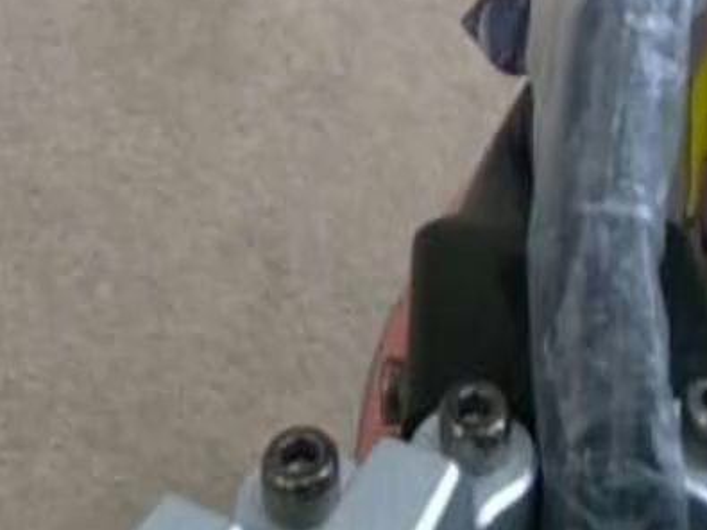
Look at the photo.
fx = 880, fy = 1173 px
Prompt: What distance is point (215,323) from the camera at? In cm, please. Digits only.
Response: 42.8

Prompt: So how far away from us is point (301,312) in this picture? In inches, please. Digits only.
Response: 17.2

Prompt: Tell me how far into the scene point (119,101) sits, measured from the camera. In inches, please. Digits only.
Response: 17.7

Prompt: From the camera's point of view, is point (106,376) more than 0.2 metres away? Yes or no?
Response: yes

